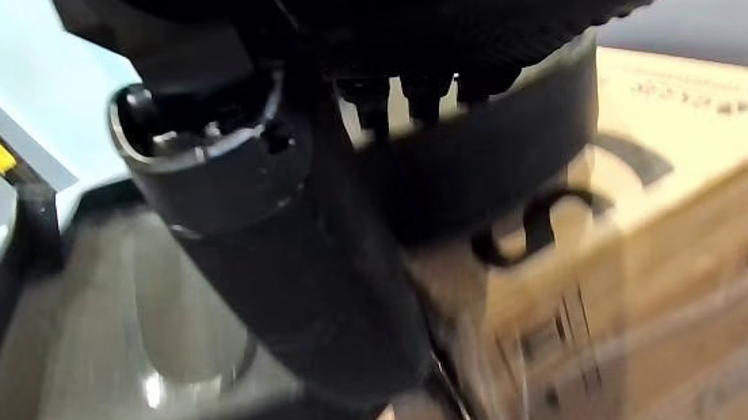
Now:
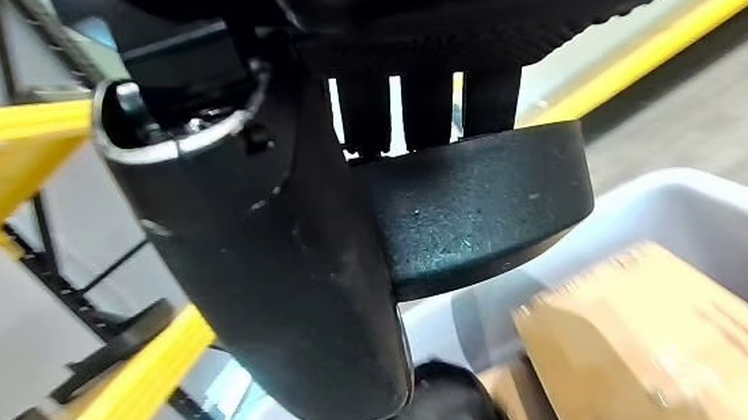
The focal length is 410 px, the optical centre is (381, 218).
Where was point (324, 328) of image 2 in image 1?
on the gripper
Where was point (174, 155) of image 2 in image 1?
moved
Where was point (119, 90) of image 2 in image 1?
on the gripper
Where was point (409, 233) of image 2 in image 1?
moved
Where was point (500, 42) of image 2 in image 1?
on the gripper
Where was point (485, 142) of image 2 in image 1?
moved
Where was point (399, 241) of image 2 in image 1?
moved
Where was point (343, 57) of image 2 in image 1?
on the gripper
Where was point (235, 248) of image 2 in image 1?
on the gripper
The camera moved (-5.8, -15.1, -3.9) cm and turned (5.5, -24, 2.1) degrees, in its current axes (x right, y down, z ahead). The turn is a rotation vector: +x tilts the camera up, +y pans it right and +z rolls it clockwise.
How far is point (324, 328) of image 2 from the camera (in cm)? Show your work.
Same point in image 1: it moves with the camera, so can't triangulate
Depth by eye ≈ 7.1 cm
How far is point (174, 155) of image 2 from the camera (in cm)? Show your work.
Same point in image 1: it moved, so can't triangulate
Depth by eye ≈ 5.3 cm
